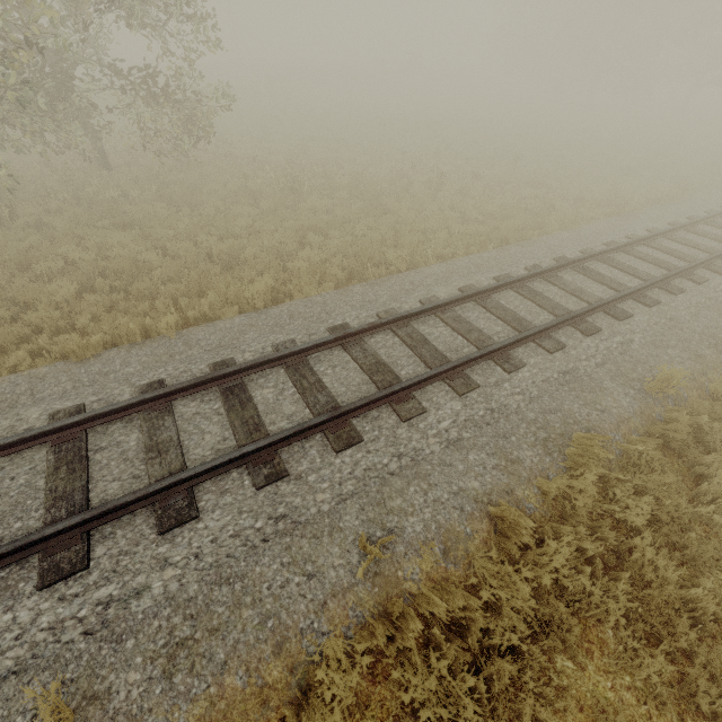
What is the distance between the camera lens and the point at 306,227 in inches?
434

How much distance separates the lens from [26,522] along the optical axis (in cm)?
400

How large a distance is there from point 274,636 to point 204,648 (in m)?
0.63

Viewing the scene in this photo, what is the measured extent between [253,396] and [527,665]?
14.8 ft

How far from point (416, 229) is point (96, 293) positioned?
882cm

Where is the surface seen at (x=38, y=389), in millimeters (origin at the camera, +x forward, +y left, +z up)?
(5641, 5032, -449)

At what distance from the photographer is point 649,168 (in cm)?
1781

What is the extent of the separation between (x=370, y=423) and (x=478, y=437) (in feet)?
5.24

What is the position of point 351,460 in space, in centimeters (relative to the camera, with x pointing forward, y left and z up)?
(473, 13, -131)

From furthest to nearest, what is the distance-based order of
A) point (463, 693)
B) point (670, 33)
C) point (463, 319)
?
point (670, 33), point (463, 319), point (463, 693)

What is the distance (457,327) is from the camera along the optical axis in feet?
22.6

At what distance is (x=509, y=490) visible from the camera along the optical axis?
471 centimetres

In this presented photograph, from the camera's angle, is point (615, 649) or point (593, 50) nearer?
point (615, 649)

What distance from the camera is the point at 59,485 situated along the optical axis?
14.0 ft

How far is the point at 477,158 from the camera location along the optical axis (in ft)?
57.3

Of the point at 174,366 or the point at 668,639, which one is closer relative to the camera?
the point at 668,639

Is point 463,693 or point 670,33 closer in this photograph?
point 463,693

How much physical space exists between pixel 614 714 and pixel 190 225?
39.8 ft

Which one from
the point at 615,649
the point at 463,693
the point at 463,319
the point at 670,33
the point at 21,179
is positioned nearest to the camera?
the point at 463,693

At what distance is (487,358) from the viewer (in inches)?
245

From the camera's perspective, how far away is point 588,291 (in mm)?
8086
